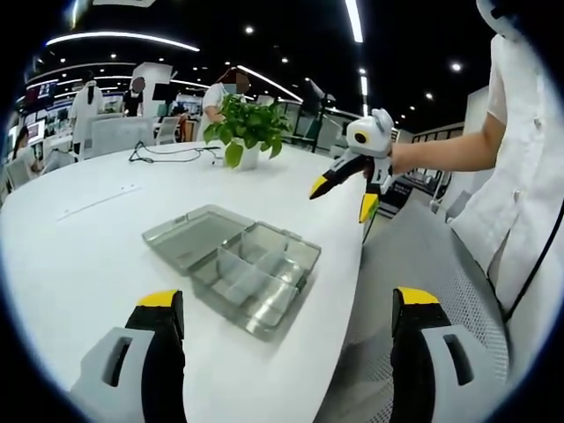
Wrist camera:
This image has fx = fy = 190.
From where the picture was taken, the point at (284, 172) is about 0.85m away.
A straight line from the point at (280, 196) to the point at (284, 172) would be 0.31m long.
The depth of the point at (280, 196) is 0.57m.
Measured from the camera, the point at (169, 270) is 0.22m away.
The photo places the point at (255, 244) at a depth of 0.31m.
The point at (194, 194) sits 0.45m from the camera.
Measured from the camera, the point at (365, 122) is 0.27m away.
